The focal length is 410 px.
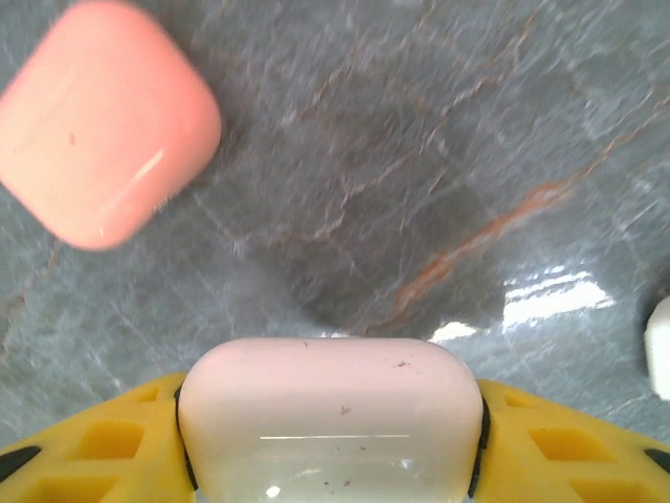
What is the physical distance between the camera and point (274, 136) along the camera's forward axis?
0.358ft

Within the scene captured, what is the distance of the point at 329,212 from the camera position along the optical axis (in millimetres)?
113

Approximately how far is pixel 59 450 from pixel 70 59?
8.1 cm

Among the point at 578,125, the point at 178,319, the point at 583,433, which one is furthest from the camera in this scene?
the point at 178,319

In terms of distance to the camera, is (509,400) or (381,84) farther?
(381,84)

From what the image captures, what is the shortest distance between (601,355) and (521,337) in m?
0.02

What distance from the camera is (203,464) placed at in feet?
0.24

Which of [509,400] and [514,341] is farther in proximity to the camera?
[514,341]

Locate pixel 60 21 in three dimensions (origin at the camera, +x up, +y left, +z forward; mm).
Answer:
(52, 64, 93)

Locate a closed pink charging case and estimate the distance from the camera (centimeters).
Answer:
(105,121), 9.4 centimeters

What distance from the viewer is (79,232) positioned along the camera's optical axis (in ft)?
0.35

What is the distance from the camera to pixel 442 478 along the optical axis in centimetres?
7.3

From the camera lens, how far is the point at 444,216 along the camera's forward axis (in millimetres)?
108

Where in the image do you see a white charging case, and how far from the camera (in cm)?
(330, 403), 7.0 cm

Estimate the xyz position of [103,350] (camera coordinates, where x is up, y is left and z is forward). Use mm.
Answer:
(-36, 83, 142)

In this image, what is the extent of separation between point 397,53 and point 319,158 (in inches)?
1.25

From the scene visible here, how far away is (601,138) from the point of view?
0.10 m

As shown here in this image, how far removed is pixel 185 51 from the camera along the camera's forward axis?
0.11 meters
